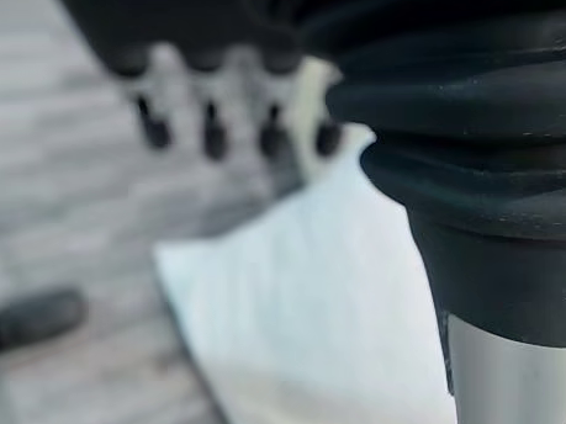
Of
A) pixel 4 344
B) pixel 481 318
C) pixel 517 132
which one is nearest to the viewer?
pixel 517 132

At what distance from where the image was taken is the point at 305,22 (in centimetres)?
7.2

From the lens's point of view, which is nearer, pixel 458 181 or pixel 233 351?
pixel 458 181

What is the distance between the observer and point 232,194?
0.68 metres

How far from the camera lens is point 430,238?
79 mm

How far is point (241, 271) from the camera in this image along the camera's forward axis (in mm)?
526

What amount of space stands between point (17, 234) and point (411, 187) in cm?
63.7

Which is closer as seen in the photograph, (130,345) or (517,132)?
(517,132)

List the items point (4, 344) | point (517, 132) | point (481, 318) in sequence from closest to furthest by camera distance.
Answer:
1. point (517, 132)
2. point (481, 318)
3. point (4, 344)

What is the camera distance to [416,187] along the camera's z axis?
0.237 feet

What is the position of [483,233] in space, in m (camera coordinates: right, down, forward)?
(0.034, 0.004, 0.068)

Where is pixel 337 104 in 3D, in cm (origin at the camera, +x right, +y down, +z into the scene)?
(1.0, -2.1, 7.6)

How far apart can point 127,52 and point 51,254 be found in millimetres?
572

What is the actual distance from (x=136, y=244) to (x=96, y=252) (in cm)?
6.0

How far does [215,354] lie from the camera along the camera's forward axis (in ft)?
1.76

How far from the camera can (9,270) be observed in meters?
0.54

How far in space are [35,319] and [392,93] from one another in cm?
62.4

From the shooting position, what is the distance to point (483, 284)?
0.07m

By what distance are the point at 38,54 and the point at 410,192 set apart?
73.7 centimetres

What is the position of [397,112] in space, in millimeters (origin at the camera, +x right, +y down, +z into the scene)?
(19, -16, 65)

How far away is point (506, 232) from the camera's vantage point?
0.212ft

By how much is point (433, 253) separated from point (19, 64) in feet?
2.42

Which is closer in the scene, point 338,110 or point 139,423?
point 338,110
